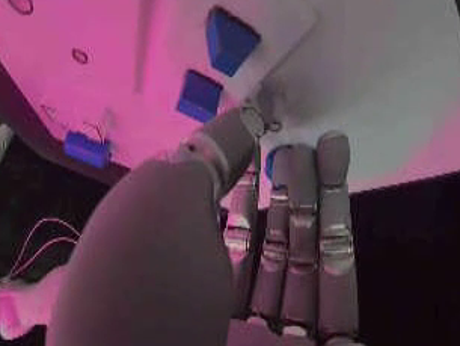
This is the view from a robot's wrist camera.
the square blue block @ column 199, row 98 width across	1.9 cm
